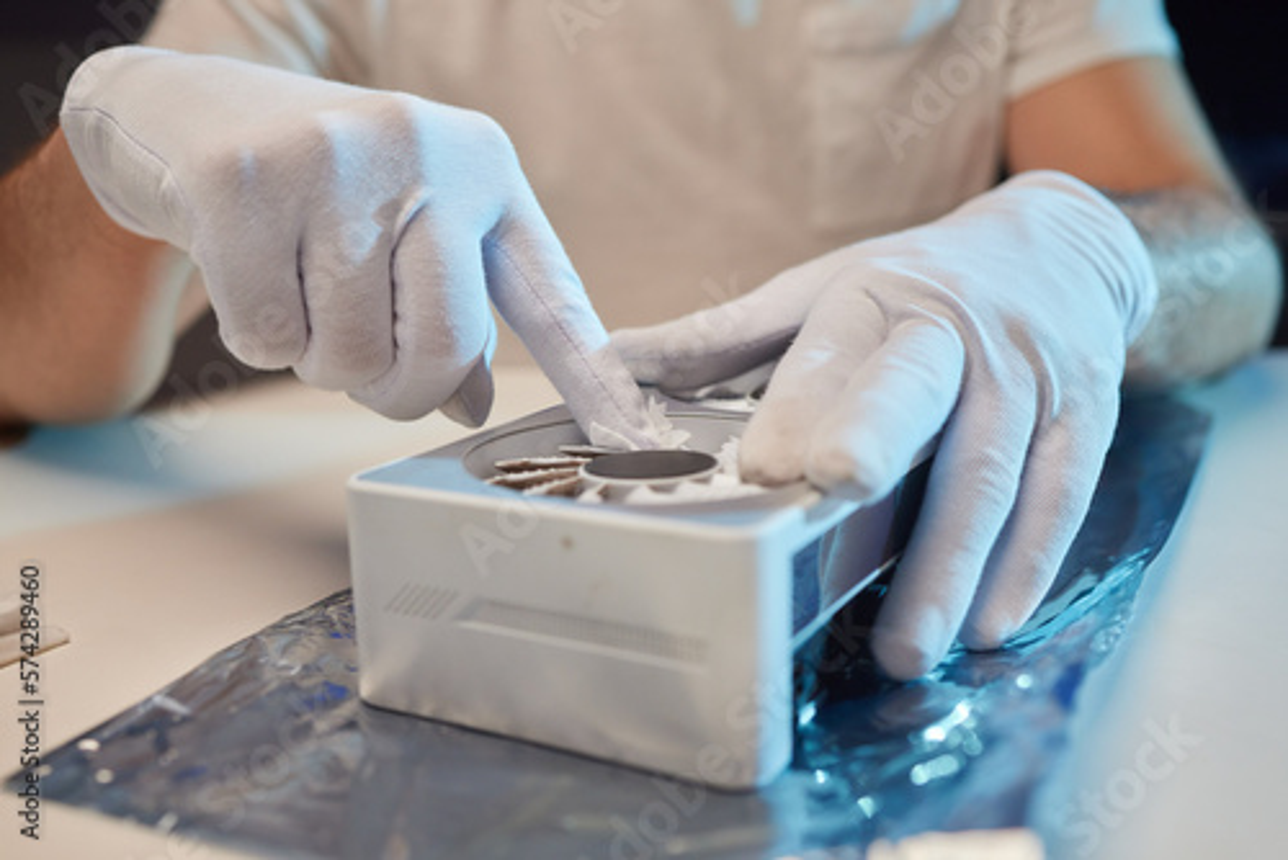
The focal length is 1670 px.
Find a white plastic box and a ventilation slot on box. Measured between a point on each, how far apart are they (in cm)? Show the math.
White plastic box: at (606, 603), depth ≈ 42.6 cm
Ventilation slot on box: at (588, 632), depth ≈ 43.1 cm
Offset in the image plane ≈ 0.9 cm
Depth offset = 43.1 - 42.6 = 0.5 cm
Total distance = √(offset in the image plane² + depth offset²) = √(0.9² + 0.5²) = 1.0 cm
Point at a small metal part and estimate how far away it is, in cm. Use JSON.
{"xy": [650, 467], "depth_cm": 48.3}
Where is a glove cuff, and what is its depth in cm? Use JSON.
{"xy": [1090, 238], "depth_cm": 62.2}
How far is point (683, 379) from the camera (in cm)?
57.9
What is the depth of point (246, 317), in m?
0.500
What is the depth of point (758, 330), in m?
0.568
